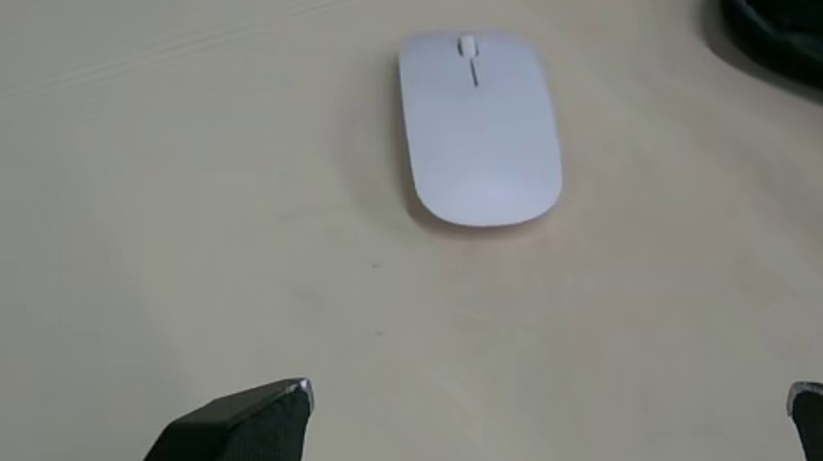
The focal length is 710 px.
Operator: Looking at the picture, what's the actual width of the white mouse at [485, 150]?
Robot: The white mouse at [485, 150]: about 55 mm.
